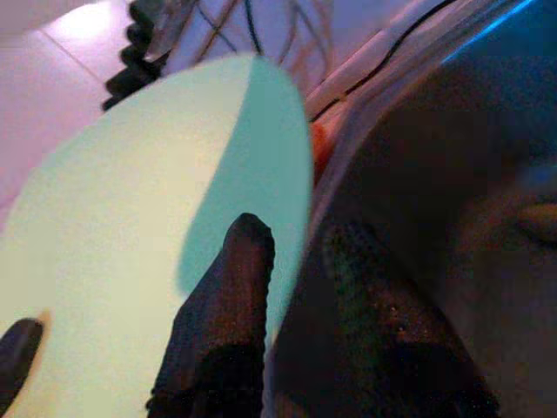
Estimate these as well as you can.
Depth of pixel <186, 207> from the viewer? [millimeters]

Approx. 190 millimeters.

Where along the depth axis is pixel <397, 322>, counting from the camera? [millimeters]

Approx. 63 millimeters.

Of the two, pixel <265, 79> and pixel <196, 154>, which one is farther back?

Pixel <196, 154>.

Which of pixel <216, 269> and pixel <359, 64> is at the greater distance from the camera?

Pixel <359, 64>.

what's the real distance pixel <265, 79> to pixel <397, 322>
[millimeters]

Approx. 141 millimeters.

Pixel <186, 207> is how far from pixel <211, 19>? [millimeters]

Approx. 400 millimeters.

